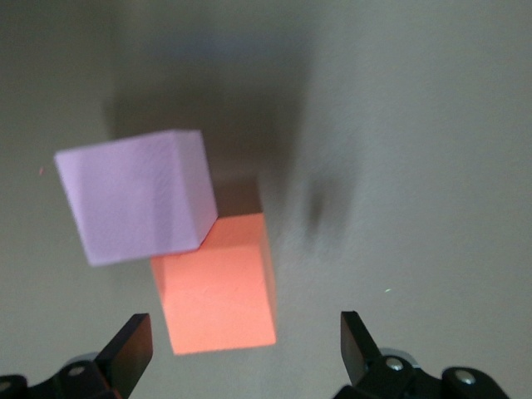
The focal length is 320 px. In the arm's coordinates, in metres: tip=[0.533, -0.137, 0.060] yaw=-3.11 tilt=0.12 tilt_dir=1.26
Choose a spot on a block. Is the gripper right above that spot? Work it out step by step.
Block: pixel (139, 191)
Going straight down, the gripper lands at: (247, 311)
Offset right in the image ≈ -0.050 m
Offset up in the image ≈ 0.066 m
Image right, in the arm's axes = (cos(yaw), sin(yaw)) = (cos(-3.11), sin(-3.11)) = (-1.000, -0.032)
Image up, in the arm's axes = (-sin(yaw), cos(yaw)) = (0.032, -1.000)
Move = offset right * image right + offset up * image up = -0.050 * (-1.000, -0.032) + 0.066 * (0.032, -1.000) = (0.052, -0.064) m
Target = tip + move = (0.533, -0.137) + (0.052, -0.064) = (0.585, -0.201) m
Distance to move = sqrt(0.052^2 + (-0.064)^2) = 0.082 m
Lined up (within 0.02 m)? 0.082 >= 0.02, so no
